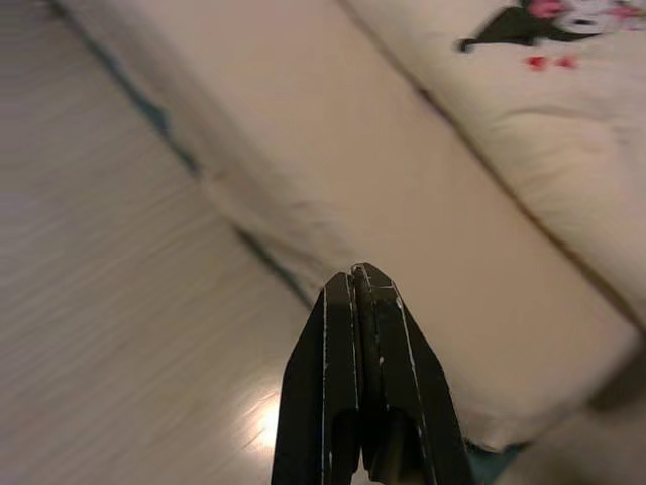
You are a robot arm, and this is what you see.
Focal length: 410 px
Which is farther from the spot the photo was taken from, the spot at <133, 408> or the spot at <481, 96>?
the spot at <133, 408>
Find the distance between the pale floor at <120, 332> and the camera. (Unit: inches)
roughly 32.0 inches
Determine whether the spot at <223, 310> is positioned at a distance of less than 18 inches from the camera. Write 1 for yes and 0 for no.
0
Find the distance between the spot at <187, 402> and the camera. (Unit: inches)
roughly 30.1 inches
